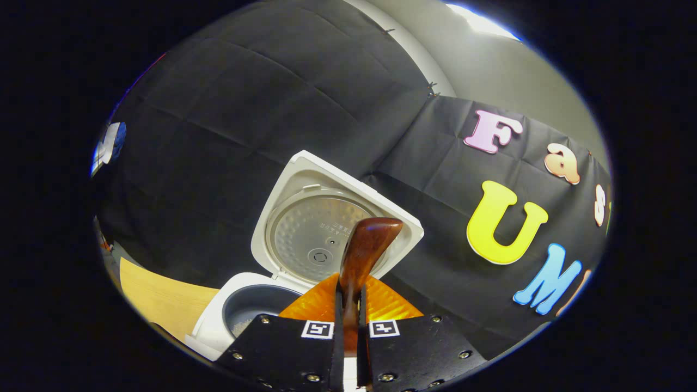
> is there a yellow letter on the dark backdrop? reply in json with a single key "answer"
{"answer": "yes"}
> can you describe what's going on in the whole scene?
it's a fisheye view from a gripper with black jaws, which is holding something brown and glossy. behind it there's a white appliance with its lid open, on a light wood-coloured surface. dark cloth covers the background, with colourful letters stuck on the right side.
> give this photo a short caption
a gripper holds a brown wooden-looking handle in front of an open white rice cooker.
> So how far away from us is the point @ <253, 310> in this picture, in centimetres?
36.1
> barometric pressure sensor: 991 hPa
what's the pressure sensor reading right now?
991 hPa
